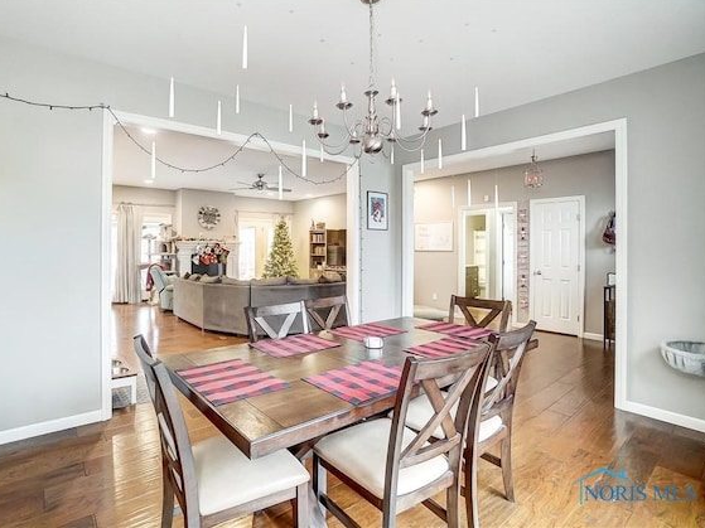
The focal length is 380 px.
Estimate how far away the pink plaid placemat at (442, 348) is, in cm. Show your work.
Edges: (409, 353), (475, 341)
Real span ≈ 36.1 cm
Span in pixels = √((475 - 409)² + (353 - 341)²) = 67 px
Distance from the camera = focal length × real span / span in pixels = 380 × 36.1 / 67 = 204.7 cm
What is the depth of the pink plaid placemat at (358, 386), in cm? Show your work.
Edges: (317, 388), (399, 367)
Real span ≈ 33.9 cm
Span in pixels = √((399 - 317)² + (388 - 367)²) = 85 px
Distance from the camera = focal length × real span / span in pixels = 380 × 33.9 / 85 = 151.6 cm
